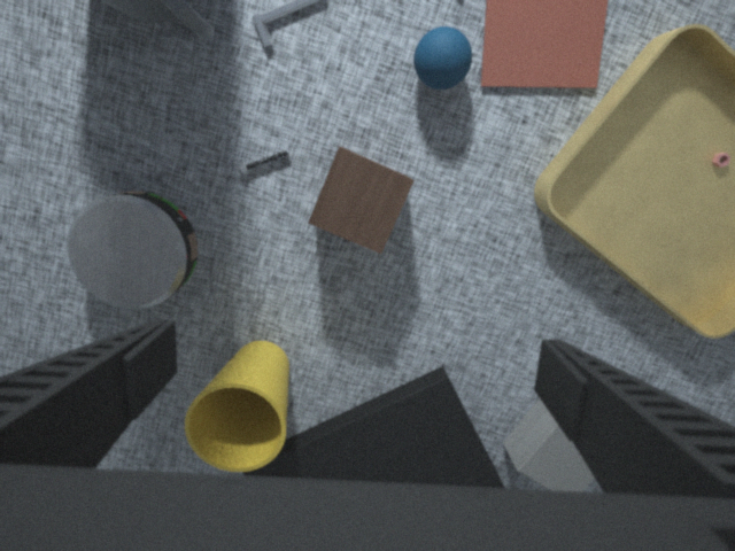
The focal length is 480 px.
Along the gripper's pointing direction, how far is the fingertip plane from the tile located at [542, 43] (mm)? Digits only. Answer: 244
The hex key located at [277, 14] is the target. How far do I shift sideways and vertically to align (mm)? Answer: left 60; up 150
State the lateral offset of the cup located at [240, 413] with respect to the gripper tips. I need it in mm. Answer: left 97
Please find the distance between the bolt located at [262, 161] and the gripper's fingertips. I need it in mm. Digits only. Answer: 255
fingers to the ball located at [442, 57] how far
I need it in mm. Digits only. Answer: 243
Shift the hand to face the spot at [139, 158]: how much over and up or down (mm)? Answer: left 169; up 52
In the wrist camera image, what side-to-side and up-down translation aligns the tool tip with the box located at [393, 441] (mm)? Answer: right 24; down 179
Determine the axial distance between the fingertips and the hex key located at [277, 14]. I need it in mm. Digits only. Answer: 237
